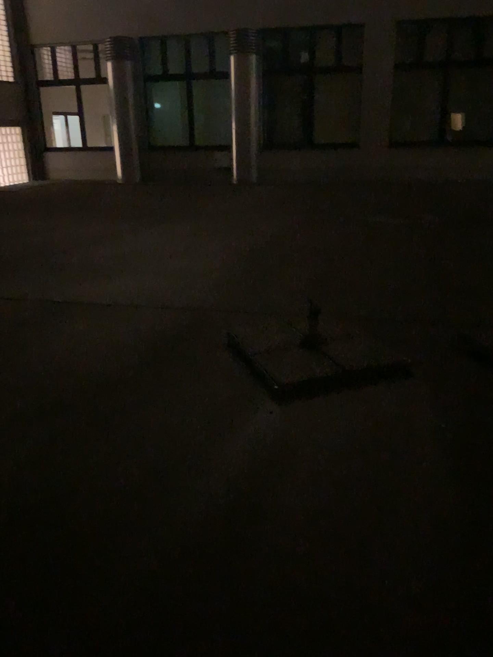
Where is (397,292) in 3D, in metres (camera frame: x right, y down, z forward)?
(1.28, -0.24, 4.58)

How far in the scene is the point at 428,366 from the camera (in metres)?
3.24

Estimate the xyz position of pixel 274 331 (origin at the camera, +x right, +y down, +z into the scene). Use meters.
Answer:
(0.19, 0.06, 3.60)

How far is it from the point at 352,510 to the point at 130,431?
1.14m

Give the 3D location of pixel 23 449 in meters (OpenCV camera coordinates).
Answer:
(-1.04, 0.60, 2.56)

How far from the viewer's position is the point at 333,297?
445 centimetres

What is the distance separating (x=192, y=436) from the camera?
8.60ft

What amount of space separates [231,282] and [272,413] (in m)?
2.29

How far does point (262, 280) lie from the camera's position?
16.3ft

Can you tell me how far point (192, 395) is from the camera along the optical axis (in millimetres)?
2994

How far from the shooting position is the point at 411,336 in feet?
12.1

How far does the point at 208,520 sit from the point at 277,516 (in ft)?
0.87

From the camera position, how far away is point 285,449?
250cm

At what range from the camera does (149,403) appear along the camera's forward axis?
2.93 m

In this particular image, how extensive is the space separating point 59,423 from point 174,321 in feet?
4.78

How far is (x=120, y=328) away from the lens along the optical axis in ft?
12.9
